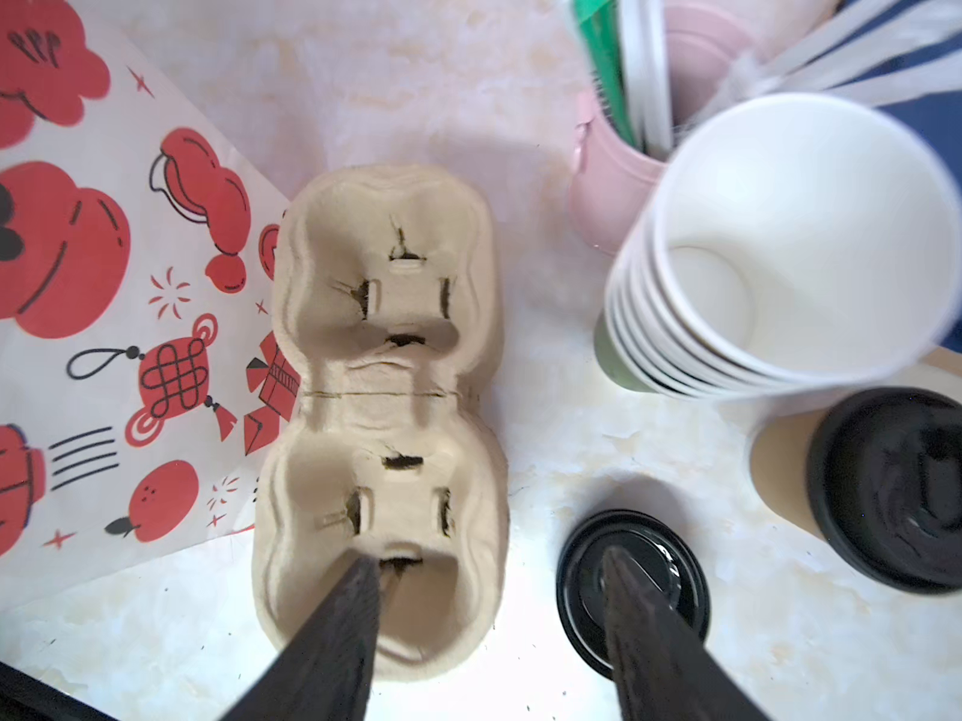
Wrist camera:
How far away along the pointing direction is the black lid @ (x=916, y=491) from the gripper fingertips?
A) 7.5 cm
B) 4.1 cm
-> A) 7.5 cm
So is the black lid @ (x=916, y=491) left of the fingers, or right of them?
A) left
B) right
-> B) right
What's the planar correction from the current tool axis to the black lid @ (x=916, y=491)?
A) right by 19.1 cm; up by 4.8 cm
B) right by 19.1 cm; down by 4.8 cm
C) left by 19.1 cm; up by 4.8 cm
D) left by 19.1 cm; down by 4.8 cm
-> B) right by 19.1 cm; down by 4.8 cm
